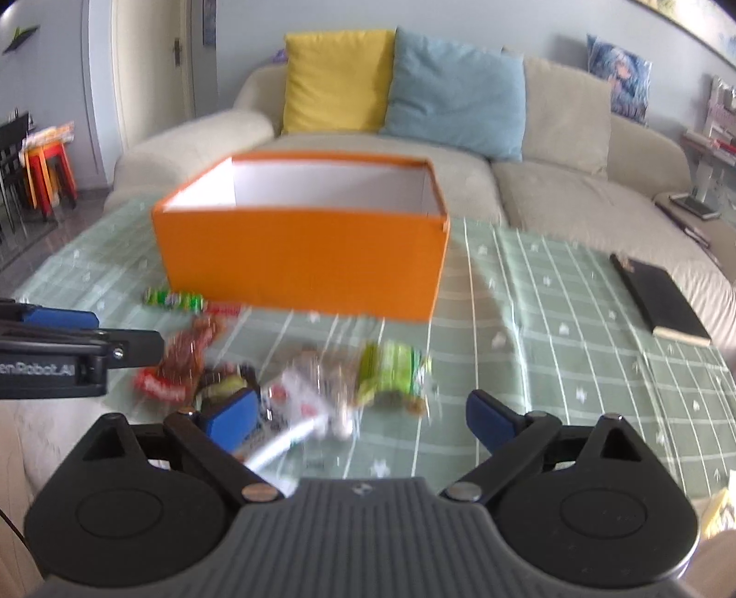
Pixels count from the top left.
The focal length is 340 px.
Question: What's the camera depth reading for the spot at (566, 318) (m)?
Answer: 0.37 m.

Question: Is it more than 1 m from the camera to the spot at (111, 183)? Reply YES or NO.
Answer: YES.

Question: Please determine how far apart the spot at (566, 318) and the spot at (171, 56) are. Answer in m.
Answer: 3.12 m.

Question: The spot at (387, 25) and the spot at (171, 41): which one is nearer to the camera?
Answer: The spot at (387, 25).

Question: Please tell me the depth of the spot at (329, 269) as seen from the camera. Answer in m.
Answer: 0.32 m.

